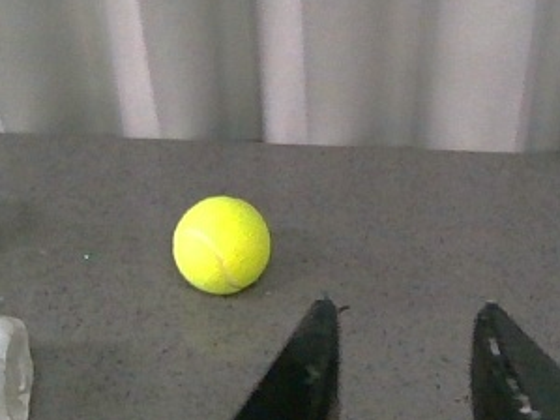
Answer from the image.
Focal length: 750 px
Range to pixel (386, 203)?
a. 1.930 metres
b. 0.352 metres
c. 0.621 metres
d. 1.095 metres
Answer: c. 0.621 metres
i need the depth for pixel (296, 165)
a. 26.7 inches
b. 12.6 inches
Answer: a. 26.7 inches
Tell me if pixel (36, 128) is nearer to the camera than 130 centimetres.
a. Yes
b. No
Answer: a. Yes
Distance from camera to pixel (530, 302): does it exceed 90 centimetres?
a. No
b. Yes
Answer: a. No
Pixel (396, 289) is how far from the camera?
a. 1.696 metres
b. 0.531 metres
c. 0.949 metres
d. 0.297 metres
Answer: b. 0.531 metres
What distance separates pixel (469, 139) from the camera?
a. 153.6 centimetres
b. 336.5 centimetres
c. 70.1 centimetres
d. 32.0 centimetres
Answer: c. 70.1 centimetres
